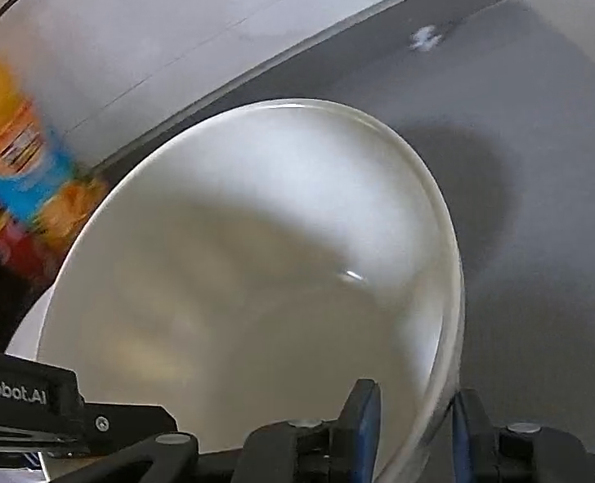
Give me the depth of the spot at (508, 374). (Unit: cm)
Answer:
30.7 centimetres
Tell me how far it is between the spot at (498, 122) and the spot at (284, 266). (Unit: cm)
Answer:
28.4 centimetres
Quick one: depth of the spot at (498, 122), in cm?
Answer:
42.8 centimetres
From where this photo was taken, how far away is the spot at (207, 69), in cm?
Answer:
54.7 centimetres
